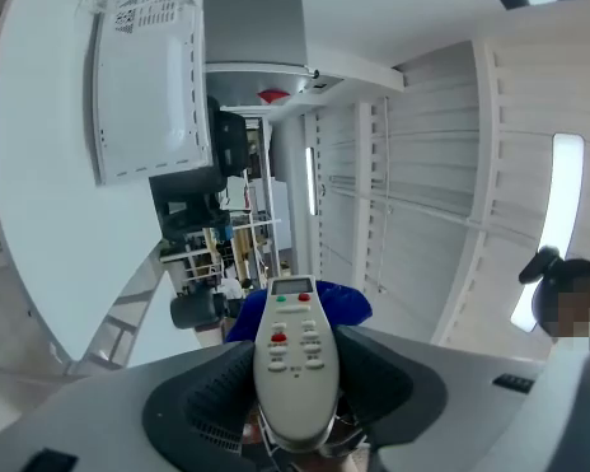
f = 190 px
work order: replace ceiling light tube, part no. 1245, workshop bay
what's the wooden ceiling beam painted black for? the ceiling beams are white, not black
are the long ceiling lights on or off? they're on
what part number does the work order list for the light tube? the work order lists part number 1245.
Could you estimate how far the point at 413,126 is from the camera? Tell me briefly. Its depth is about 5.4 feet.
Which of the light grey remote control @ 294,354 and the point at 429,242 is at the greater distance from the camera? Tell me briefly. Looks like the point at 429,242.
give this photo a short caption remote held in a gripper, workshop behind
